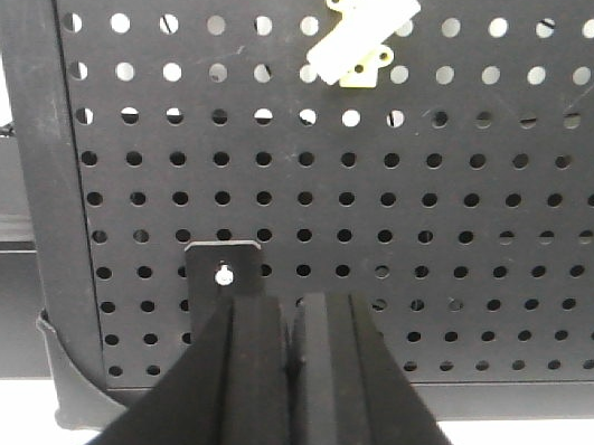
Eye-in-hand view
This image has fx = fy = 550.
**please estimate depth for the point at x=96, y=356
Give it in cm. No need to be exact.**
23 centimetres

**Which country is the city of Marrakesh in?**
Marrakesh is in Morocco.

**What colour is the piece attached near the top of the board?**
It is pale yellow.

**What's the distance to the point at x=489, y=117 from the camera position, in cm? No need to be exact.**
19 centimetres

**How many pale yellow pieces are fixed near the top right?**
One visible assembly

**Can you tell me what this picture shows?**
A dark metal panel full of round holes stands upright, with a pale yellow fixture near the top, a small black plate lower down, and dark gripper fingers reaching up from the bottom edge.

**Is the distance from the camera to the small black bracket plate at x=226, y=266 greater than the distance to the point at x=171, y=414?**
yes

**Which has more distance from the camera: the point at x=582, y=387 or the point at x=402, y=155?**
the point at x=582, y=387

